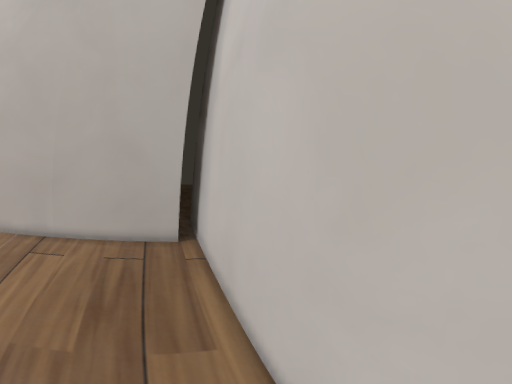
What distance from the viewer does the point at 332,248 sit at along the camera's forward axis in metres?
0.227

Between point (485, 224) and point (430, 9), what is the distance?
0.482 ft

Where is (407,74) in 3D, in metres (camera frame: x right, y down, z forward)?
(0.108, -0.084, 0.150)

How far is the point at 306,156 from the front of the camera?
10.81 inches

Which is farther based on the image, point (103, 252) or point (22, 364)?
point (103, 252)

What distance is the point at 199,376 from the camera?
300 millimetres

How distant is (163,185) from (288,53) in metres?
0.596

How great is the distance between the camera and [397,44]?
0.507 feet

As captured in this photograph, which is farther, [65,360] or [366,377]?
[65,360]

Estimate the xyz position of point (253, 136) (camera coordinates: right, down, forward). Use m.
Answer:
(-0.004, -0.092, 0.422)

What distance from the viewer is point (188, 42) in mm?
721

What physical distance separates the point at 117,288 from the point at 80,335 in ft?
0.571

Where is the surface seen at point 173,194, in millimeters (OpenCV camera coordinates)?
(-262, 8, 797)

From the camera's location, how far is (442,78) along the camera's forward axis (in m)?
0.124

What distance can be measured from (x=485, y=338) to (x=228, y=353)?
368mm

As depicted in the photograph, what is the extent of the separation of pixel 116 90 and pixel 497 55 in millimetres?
842

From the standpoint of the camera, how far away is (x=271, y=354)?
32.2 centimetres

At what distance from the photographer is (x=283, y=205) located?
31.8cm

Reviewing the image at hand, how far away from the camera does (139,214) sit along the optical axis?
30.12 inches

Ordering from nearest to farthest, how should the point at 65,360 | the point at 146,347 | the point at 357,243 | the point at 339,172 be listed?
the point at 357,243, the point at 339,172, the point at 65,360, the point at 146,347

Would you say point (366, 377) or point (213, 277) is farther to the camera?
point (213, 277)

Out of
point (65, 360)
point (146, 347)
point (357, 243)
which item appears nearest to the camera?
point (357, 243)

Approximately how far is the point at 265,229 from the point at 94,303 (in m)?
0.377
